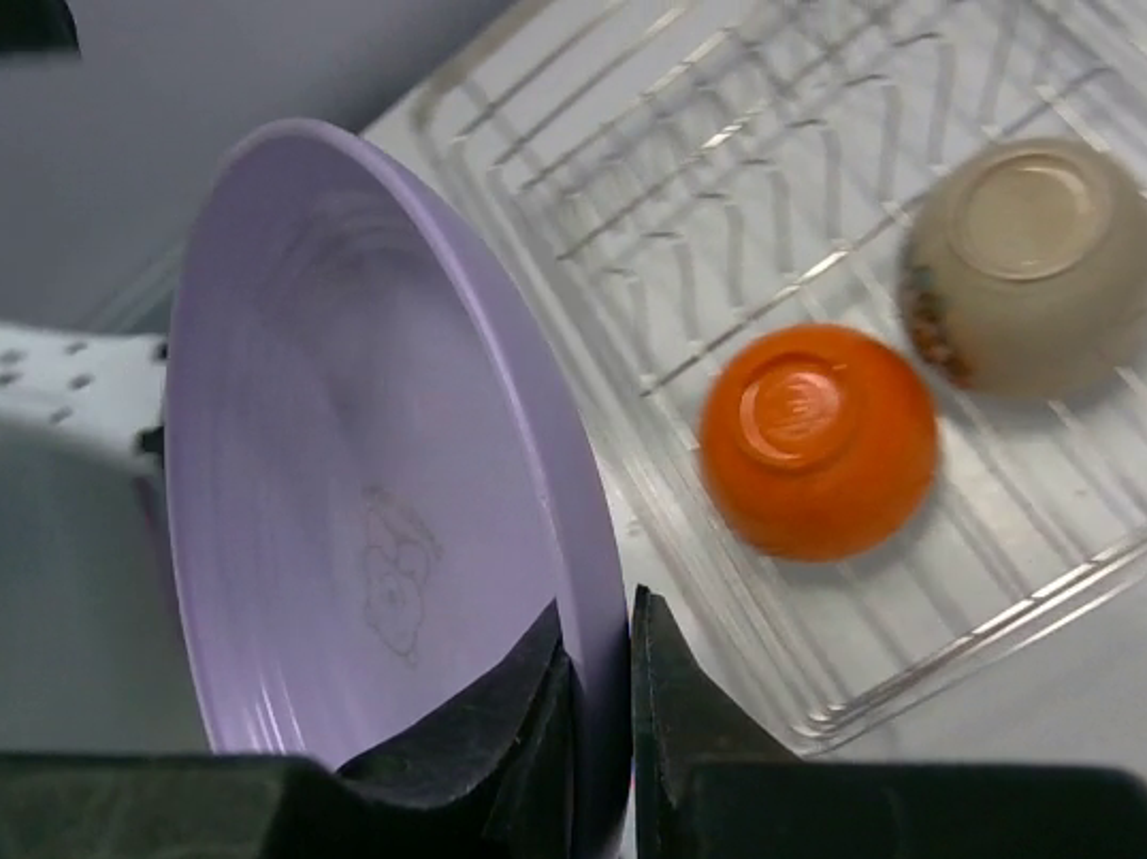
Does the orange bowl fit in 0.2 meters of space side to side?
Yes
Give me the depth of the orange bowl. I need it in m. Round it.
0.35 meters.
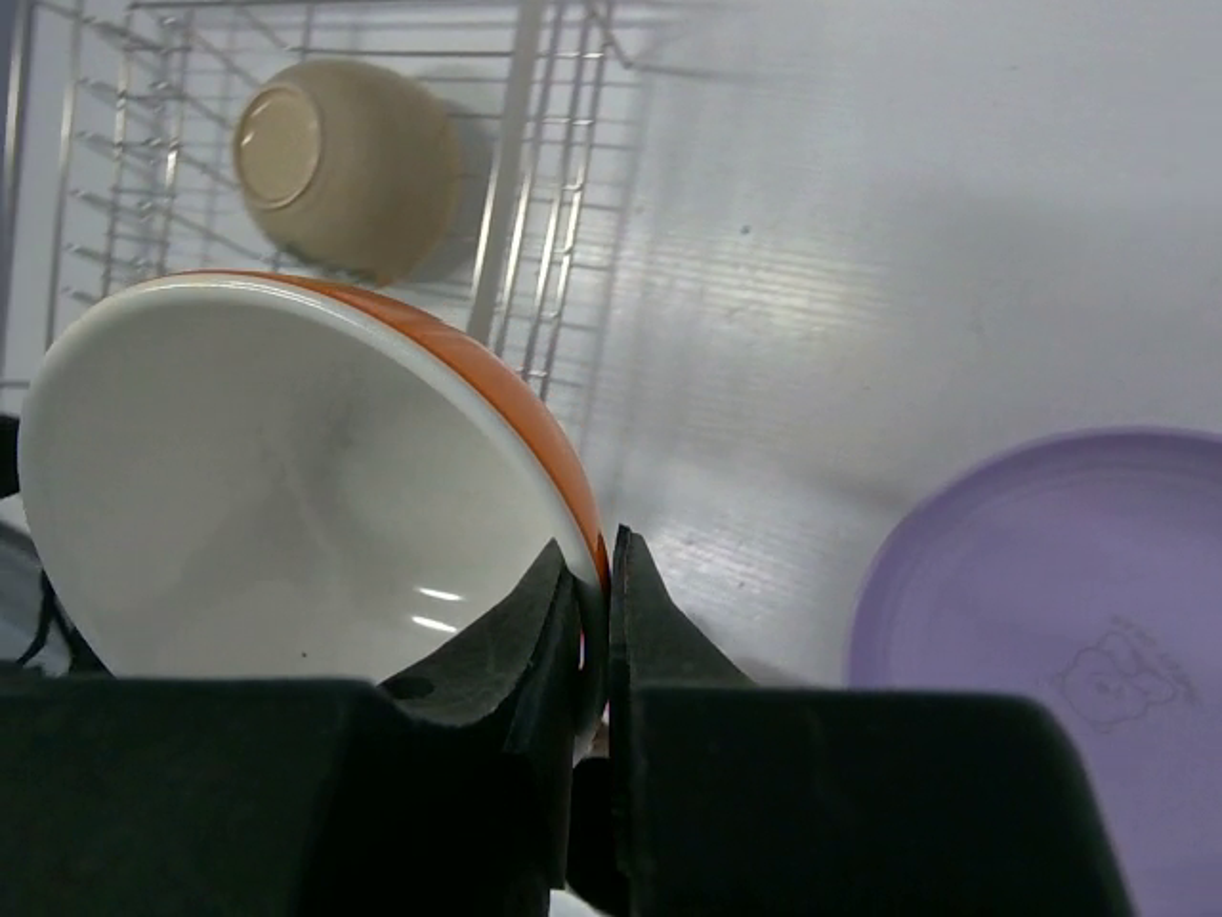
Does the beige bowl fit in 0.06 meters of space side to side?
No
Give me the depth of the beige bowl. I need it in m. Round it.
0.34 meters.
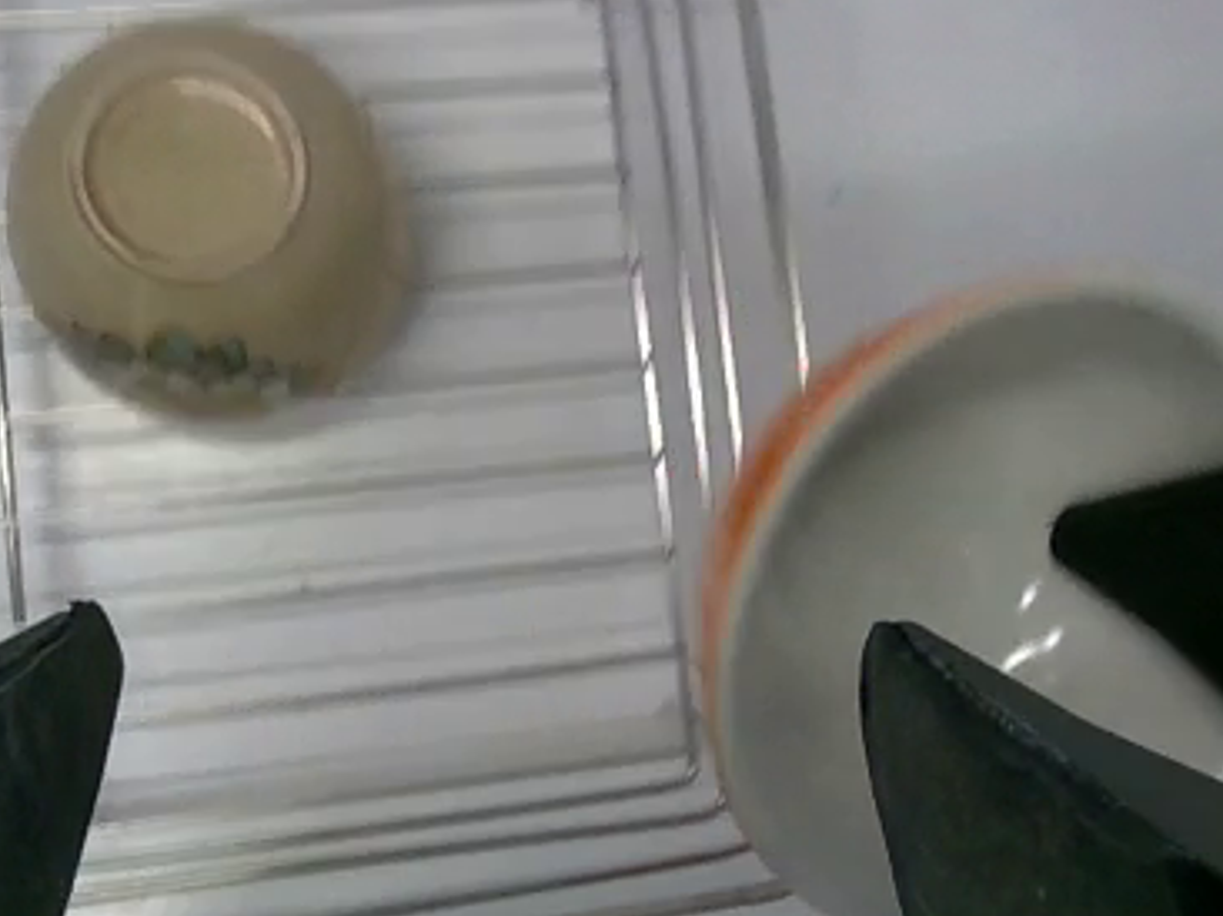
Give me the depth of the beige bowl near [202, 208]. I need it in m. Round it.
0.33 meters.
